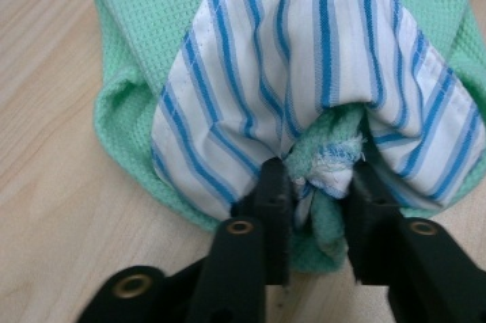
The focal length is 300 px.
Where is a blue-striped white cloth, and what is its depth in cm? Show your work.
Location: (283, 59)
Endpoints: (156, 109), (477, 109)
Apparent size = 477 − 156 = 321 px
Real size ≈ 9.8 cm
Distance from the camera = focal length × real size ÷ apparent size = 300 × 9.8 ÷ 321 = 9.2 cm
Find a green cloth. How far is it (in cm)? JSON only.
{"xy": [144, 23], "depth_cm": 9.7}
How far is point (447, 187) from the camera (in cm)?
8.9
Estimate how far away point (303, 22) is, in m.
0.08
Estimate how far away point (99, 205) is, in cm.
11.1
